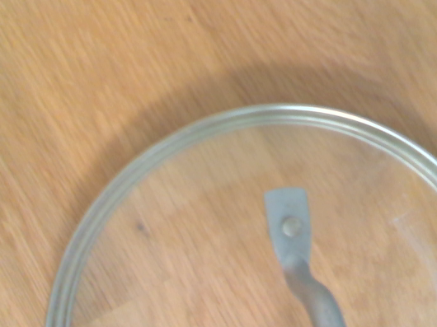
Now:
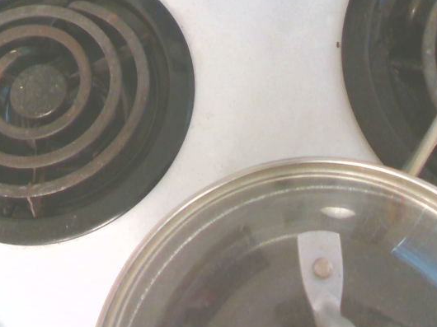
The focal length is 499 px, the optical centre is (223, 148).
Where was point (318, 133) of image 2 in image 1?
out of view
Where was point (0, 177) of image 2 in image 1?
out of view
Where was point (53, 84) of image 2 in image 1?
out of view
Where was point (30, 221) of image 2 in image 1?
out of view
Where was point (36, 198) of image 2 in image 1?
out of view
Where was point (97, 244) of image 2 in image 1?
out of view
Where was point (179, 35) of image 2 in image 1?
out of view
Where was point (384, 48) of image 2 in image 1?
out of view
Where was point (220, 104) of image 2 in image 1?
out of view
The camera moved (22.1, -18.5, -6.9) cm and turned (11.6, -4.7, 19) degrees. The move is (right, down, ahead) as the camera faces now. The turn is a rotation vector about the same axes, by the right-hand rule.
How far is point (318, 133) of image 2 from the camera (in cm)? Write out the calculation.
Same point in image 1: out of view, so can't triangulate
Depth ≈ 29.2 cm
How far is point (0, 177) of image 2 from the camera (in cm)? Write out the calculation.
Same point in image 1: out of view, so can't triangulate
Depth ≈ 29.3 cm
